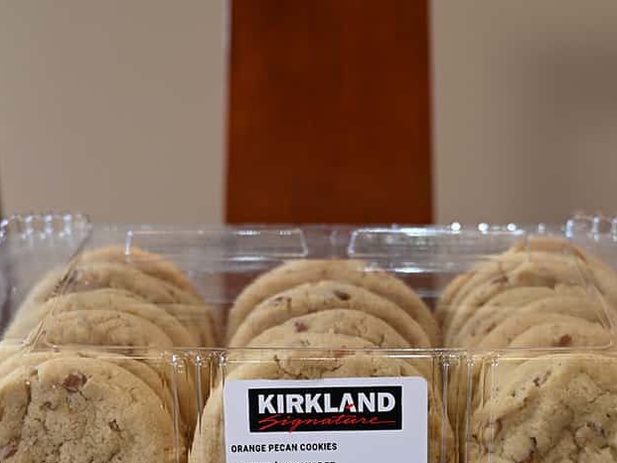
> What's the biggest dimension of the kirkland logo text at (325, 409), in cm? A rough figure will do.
approximately 5cm
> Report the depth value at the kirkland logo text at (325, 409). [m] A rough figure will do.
approximately 0.61m
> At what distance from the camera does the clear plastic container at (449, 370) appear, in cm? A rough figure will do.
approximately 63cm
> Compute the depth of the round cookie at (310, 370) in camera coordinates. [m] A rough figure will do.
approximately 0.62m
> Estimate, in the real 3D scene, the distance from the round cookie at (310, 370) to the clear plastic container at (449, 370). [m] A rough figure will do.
approximately 0.05m
